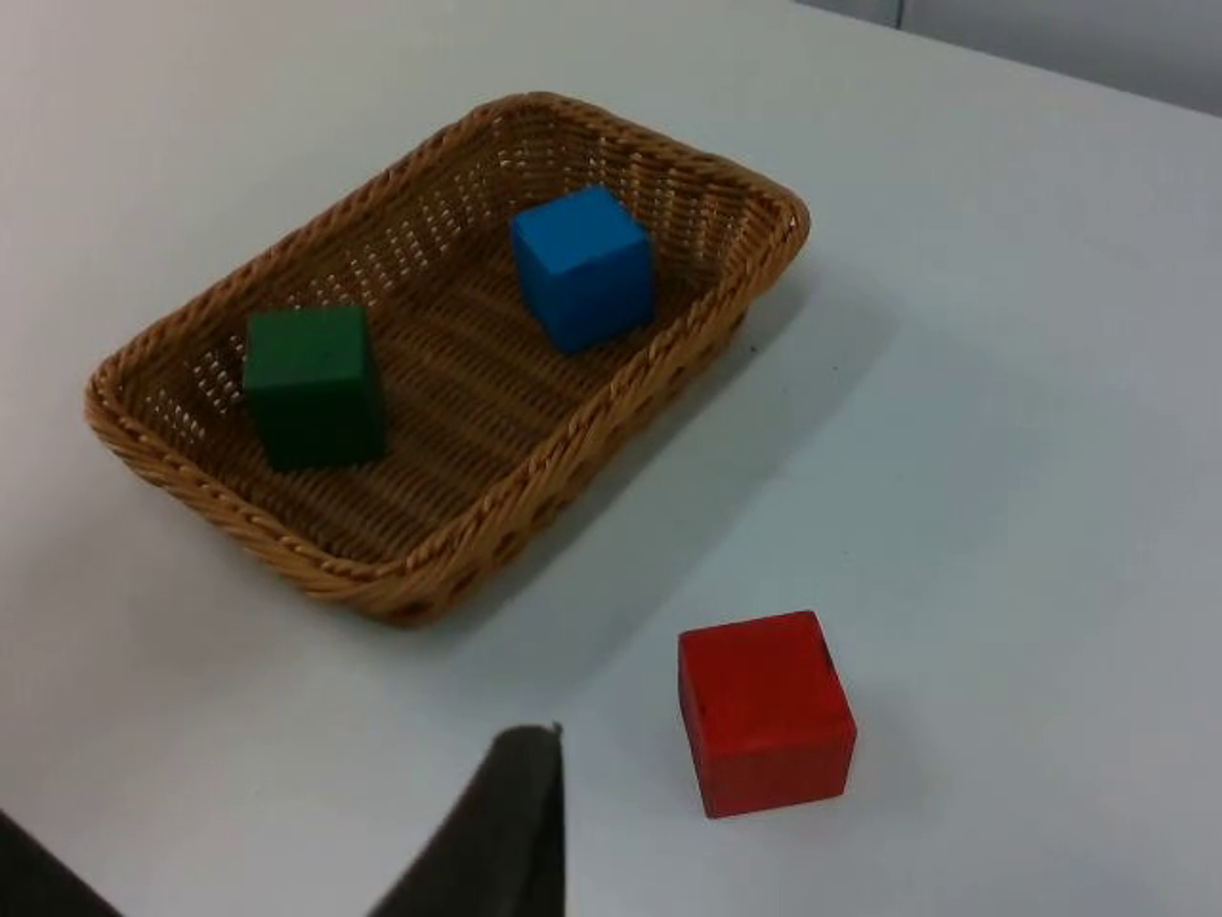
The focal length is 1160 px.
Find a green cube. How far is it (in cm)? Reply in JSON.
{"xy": [312, 383], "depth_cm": 47.8}
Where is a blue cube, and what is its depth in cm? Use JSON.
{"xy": [583, 256], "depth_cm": 52.3}
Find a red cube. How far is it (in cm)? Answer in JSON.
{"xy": [770, 725], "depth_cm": 37.9}
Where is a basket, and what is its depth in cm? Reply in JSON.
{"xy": [506, 425], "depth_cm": 52.8}
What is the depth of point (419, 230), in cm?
58.3
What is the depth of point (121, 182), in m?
0.686
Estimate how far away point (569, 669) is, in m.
0.453
